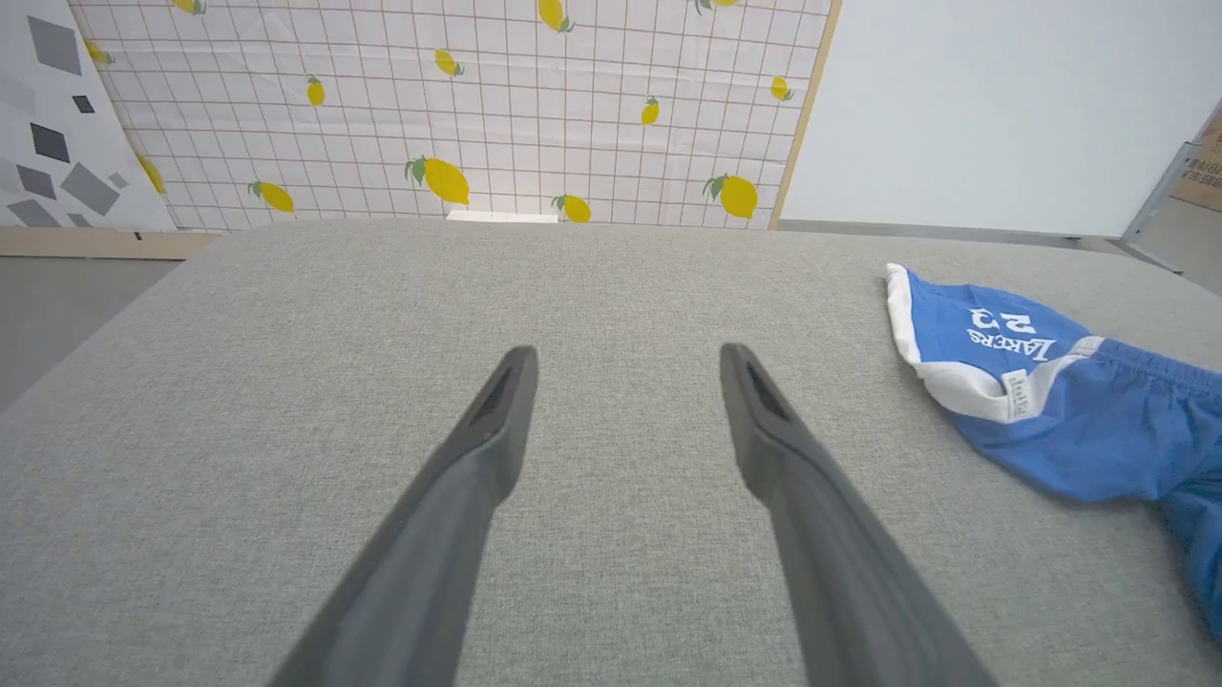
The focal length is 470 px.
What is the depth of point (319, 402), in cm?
25.0
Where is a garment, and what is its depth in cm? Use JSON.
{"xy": [1080, 420], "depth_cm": 24.3}
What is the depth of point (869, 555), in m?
0.058
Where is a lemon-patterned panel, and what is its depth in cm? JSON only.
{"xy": [430, 105], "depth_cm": 81.9}
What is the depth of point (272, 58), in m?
0.755
